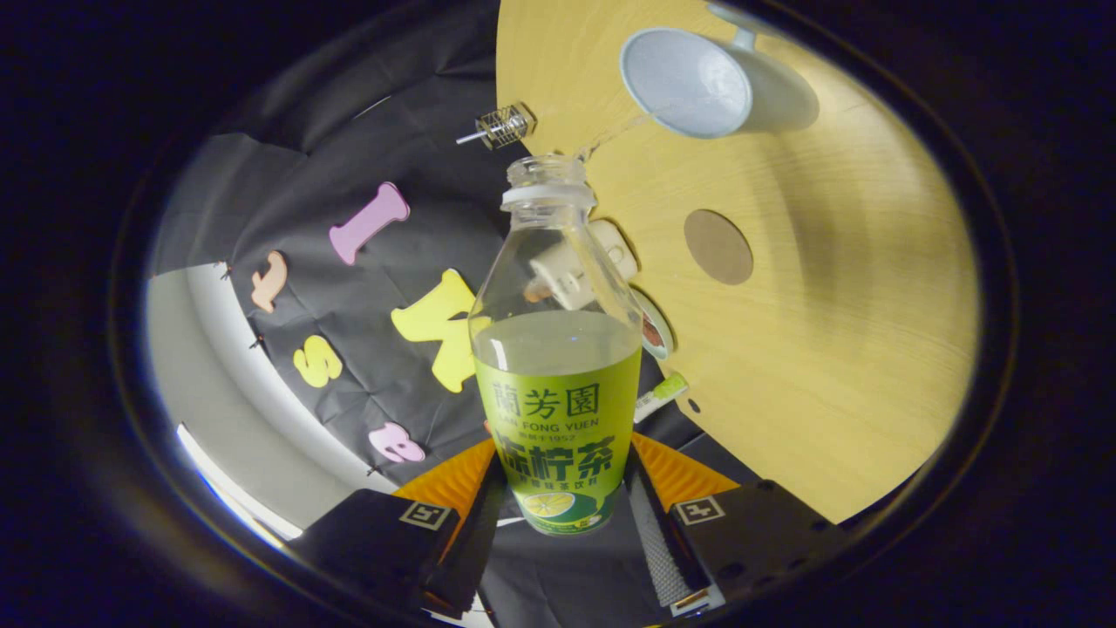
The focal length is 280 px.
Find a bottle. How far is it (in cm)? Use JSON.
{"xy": [555, 317], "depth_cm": 8.0}
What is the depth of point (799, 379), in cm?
26.9
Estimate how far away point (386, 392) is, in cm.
79.3
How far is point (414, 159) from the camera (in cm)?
59.8
